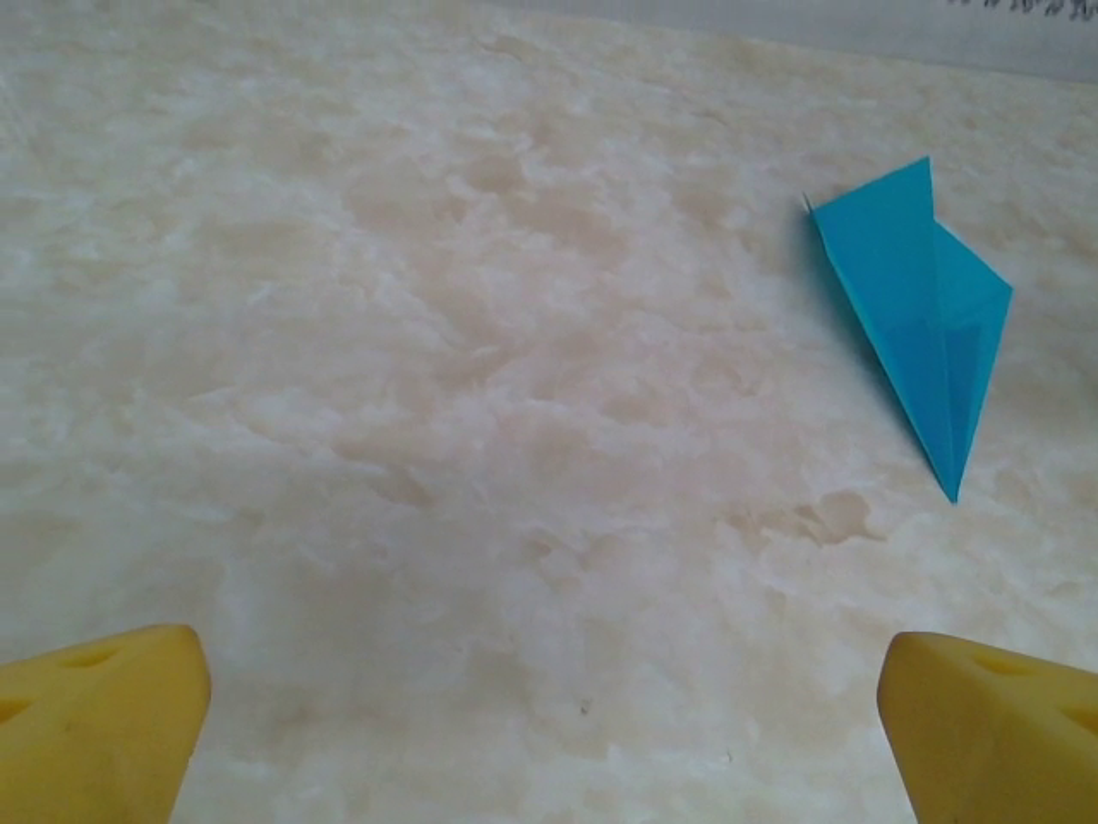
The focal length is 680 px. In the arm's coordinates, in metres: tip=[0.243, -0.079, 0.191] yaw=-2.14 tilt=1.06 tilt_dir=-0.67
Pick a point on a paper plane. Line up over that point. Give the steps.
Paper plane: at (929, 301)
Where the gripper would land: (452, 787)
Gap right in the picture ≈ 0.238 m
Gap up in the picture ≈ 0.237 m
Picture right, in the arm's axes = (cos(yaw), sin(yaw)) = (cos(-2.14), sin(-2.14)) = (-0.539, -0.842)
Picture up, in the arm's axes = (-sin(yaw), cos(yaw)) = (0.842, -0.539)
Move = gap right × picture right + gap up × picture up = 0.238 × (-0.539, -0.842) + 0.237 × (0.842, -0.539) = (0.071, -0.328) m
Target = tip + move = (0.243, -0.079) + (0.071, -0.328) = (0.314, -0.407) m
Length of the move = √(0.071² + (-0.328)²) = 0.336 m
Already lined up (within 0.02 m)? 0.336 ≥ 0.02, so no
